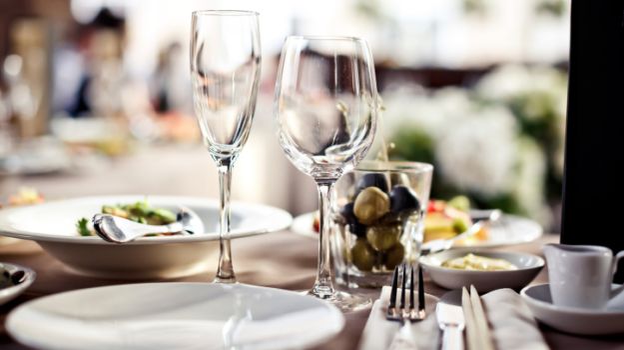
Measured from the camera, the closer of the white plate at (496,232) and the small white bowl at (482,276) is the small white bowl.
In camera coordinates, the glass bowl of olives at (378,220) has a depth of 42.6 inches.
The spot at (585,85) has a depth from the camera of 39.3 inches.
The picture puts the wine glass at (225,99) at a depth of 38.7 inches.
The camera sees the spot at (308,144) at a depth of 38.7 inches.
